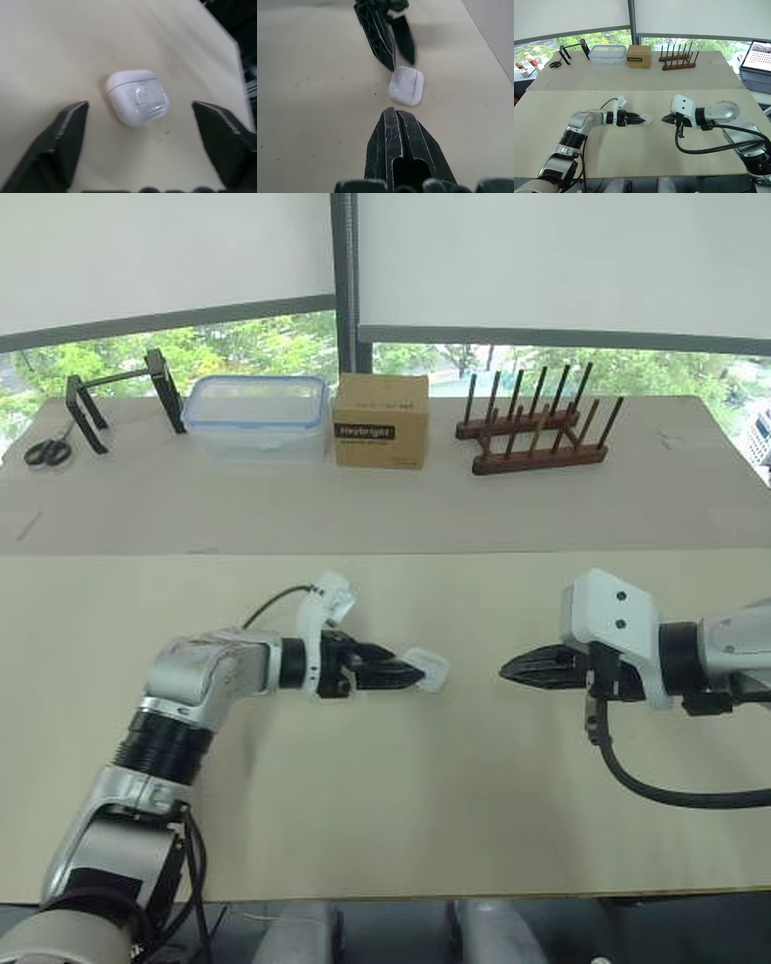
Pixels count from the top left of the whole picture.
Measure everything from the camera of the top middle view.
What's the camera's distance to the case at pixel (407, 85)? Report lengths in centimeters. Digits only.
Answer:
21.1
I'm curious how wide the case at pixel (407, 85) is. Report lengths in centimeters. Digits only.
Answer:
4.5
